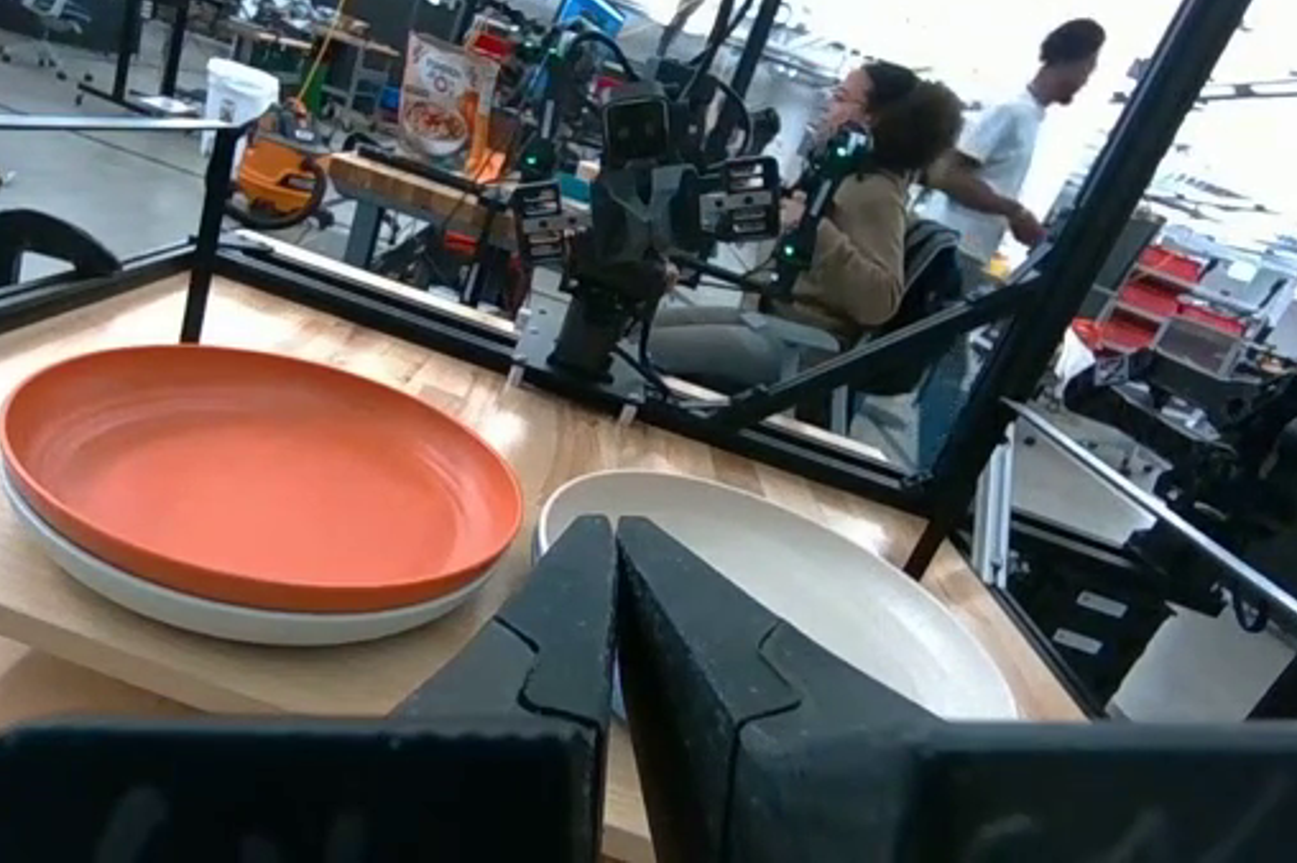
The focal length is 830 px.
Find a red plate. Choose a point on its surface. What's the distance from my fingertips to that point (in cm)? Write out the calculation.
Where the fingertips would meet: at (624, 555), depth ~ 11.0 cm
Red plate: at (248, 476), depth ~ 35.1 cm
Ahead = object depth - fingertip depth = 35.1 - 11.0 = 24.1 cm
Right of the fingertips ~ -13.7 cm
Down from the fingertips ~ 0.9 cm
Distance = sqrt(ahead**2 + right**2 + down**2) = sqrt(24.1**2 + (-13.7)**2 + 0.9**2) = 27.7 cm
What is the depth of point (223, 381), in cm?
39.7
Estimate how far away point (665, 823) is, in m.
0.079
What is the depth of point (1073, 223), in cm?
69.5
